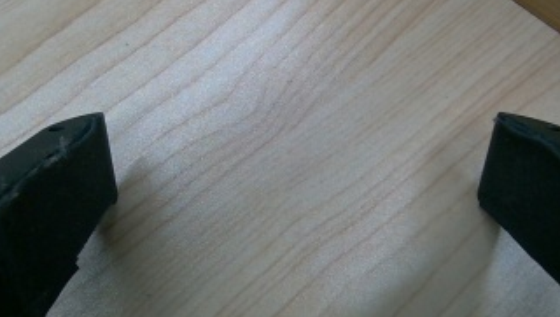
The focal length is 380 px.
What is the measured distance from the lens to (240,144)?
0.325 ft

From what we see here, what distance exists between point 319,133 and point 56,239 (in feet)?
0.21

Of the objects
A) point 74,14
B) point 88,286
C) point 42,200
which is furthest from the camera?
point 74,14

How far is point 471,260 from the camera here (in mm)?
92

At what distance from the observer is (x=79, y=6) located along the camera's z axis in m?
0.11

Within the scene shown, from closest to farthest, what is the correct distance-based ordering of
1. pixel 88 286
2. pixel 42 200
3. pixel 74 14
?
pixel 42 200 → pixel 88 286 → pixel 74 14

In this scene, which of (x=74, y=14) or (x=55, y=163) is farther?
(x=74, y=14)

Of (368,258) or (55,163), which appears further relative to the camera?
(368,258)

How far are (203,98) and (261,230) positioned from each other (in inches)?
1.52

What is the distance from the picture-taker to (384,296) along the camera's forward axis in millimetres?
88

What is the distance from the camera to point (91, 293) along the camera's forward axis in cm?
8.6

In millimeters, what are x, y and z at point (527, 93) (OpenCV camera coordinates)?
(69, -18, 106)

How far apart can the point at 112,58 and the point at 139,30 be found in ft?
0.04

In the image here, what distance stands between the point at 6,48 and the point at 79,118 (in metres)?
0.05

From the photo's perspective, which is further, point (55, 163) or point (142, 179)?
point (142, 179)

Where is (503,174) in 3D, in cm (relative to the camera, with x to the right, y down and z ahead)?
(4.6, 0.3, 8.0)

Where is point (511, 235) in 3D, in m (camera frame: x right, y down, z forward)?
(0.051, 0.017, 0.085)

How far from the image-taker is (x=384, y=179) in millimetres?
97

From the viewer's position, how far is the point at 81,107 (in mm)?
101

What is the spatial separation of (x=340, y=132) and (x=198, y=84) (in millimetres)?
41

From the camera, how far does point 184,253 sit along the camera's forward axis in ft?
0.29

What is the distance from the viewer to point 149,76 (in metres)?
0.10

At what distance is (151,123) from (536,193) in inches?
3.49
